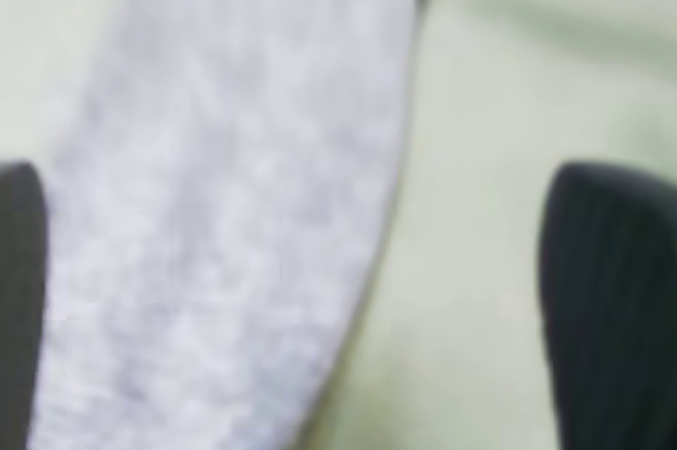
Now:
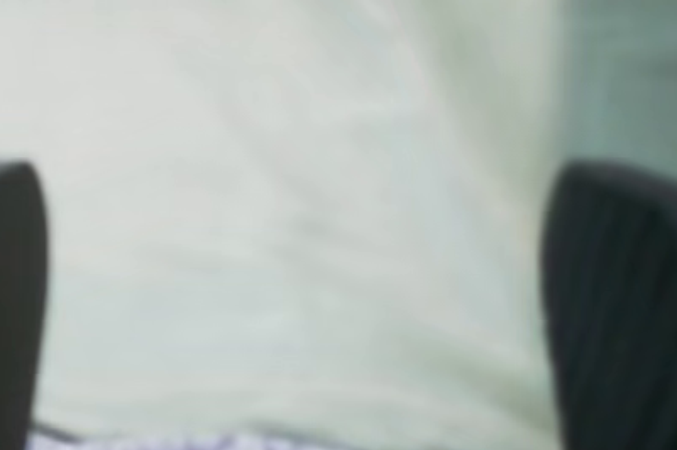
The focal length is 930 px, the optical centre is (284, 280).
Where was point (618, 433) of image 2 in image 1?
on the gripper
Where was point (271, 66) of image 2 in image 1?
out of view
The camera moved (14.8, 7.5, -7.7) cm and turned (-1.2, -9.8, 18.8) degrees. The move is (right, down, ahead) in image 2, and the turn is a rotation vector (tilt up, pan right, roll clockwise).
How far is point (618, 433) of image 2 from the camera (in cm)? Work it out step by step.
Match in image 1: it moves with the camera, so can't triangulate
Depth: about 8.7 cm
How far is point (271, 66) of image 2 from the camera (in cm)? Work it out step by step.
Match in image 1: out of view, so can't triangulate
Depth: about 25.8 cm
